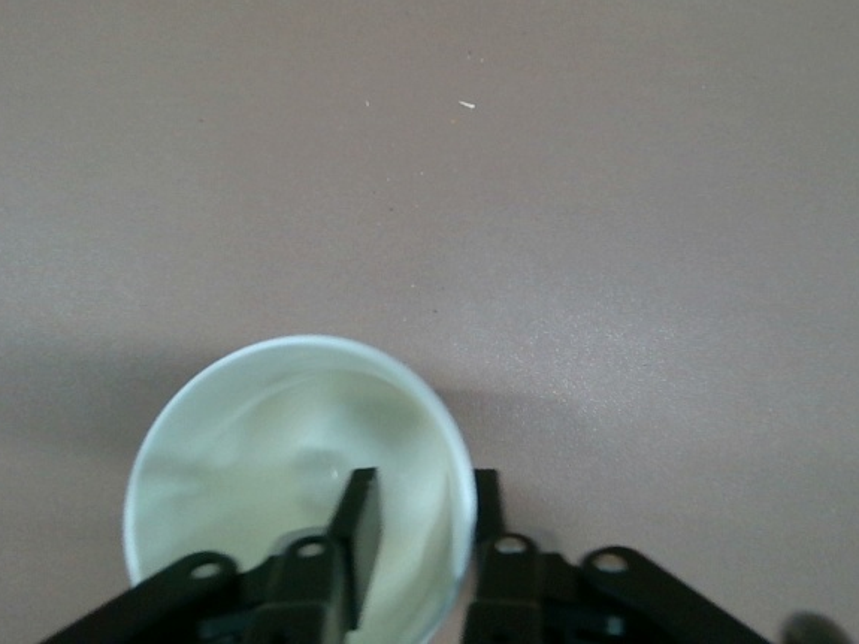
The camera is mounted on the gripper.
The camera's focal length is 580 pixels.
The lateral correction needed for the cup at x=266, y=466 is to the left.
